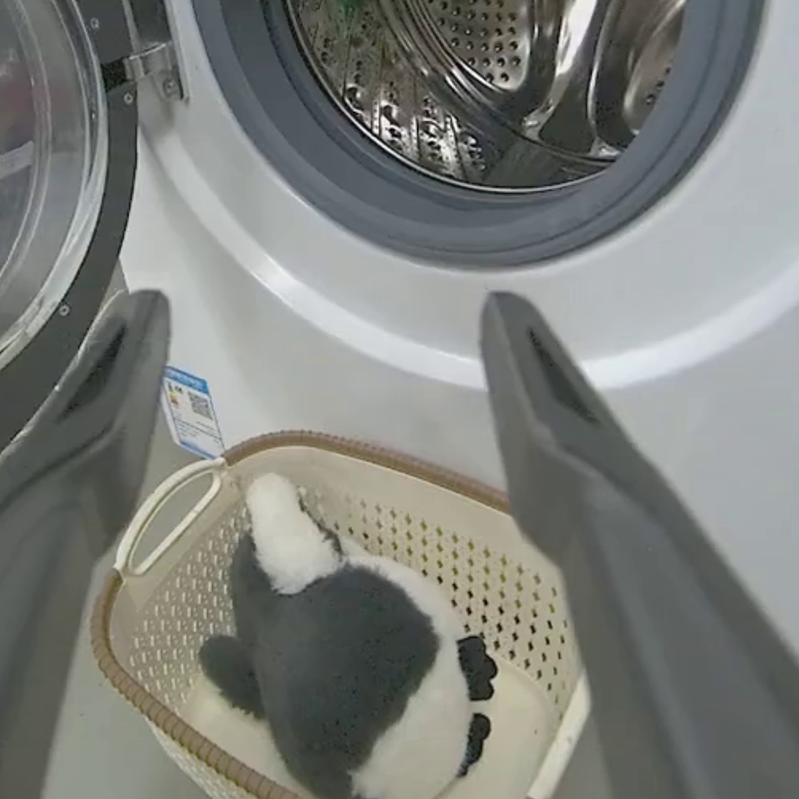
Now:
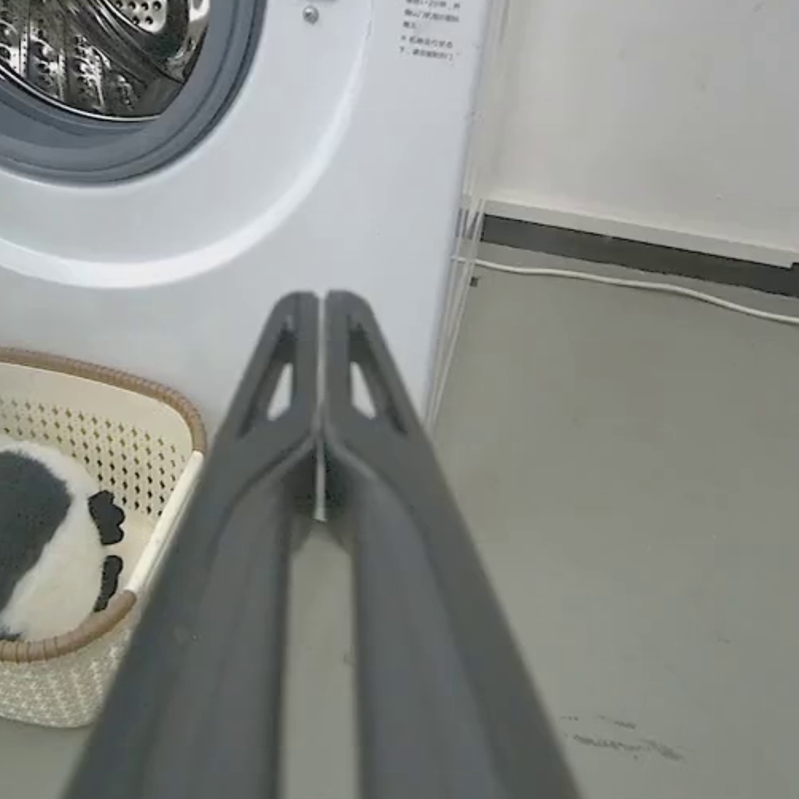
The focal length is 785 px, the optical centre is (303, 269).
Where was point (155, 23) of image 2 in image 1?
[512, 79]
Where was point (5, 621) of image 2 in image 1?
[362, 782]
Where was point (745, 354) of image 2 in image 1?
out of view
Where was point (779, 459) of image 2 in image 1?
out of view
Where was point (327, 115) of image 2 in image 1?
out of view
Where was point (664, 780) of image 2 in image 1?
out of view
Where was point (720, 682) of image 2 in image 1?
out of view
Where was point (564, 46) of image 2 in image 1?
out of view
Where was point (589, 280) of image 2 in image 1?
out of view
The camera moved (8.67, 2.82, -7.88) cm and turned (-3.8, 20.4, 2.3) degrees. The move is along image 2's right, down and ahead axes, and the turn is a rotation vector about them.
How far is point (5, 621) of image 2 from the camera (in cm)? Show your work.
In image 1: (362, 782)
Lens distortion: small
With the camera's turn undone = (362, 782) rotated by (3.8, -20.4, -2.3) degrees = (100, 728)
Parallax in y = 728 - 621 = 107 px
Pixels from centre = 728 - 269 = 459 px
Depth = (focal length * move down - pixels from centre * move ahead) / parallax = (785 * 2.82 - 459 * (-7.88)) / 107 = (2213.7 - (-3616.92)) / 107 = 5830.62 / 107 = 54.5 cm
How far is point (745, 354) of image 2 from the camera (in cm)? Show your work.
In image 1: out of view, so can't triangulate
Depth ≈ 91.4 cm
